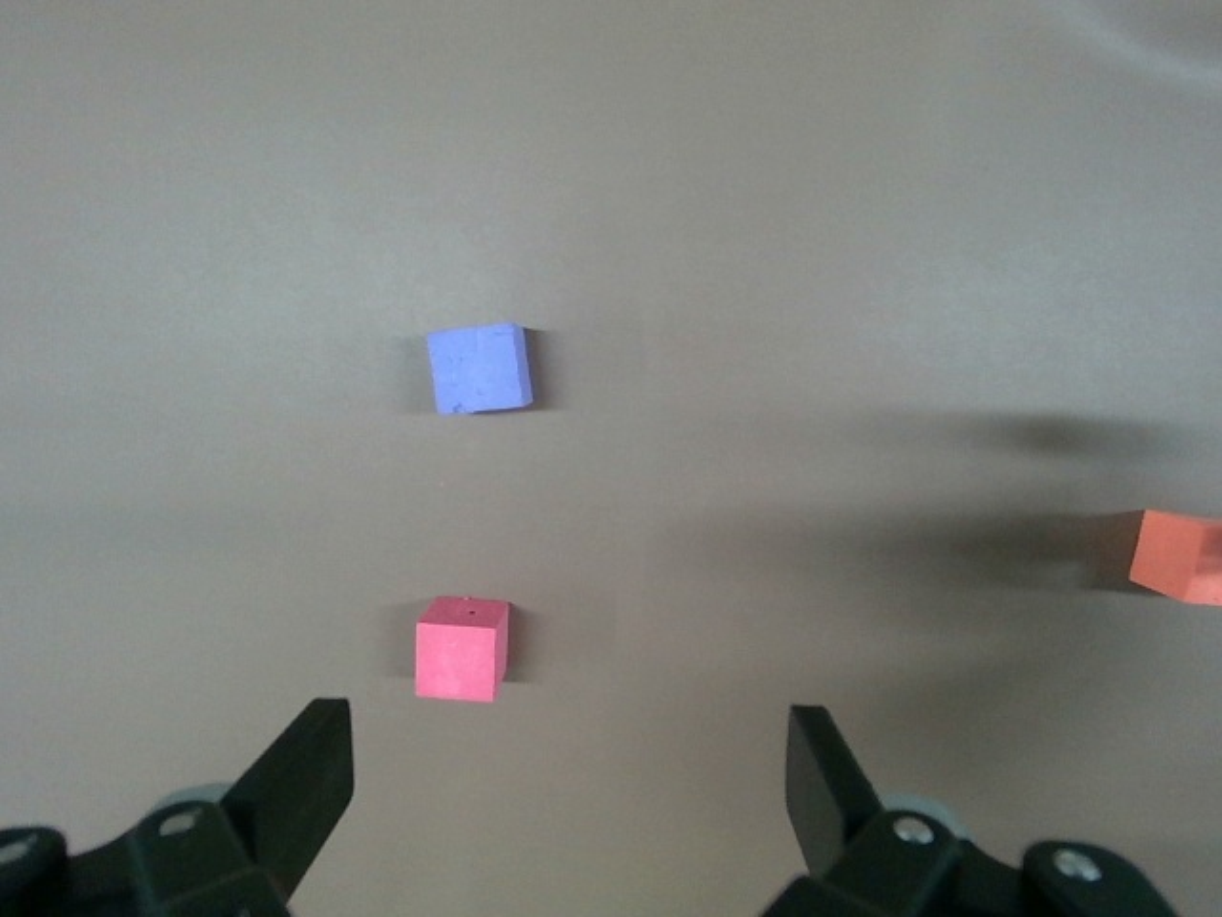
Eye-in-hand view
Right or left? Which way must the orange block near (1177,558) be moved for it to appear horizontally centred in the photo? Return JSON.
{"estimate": "left"}
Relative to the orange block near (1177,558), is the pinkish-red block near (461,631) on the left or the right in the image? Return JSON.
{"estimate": "left"}
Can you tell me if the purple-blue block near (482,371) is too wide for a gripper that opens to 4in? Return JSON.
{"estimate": false}
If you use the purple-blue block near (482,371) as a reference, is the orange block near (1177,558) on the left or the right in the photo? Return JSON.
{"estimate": "right"}
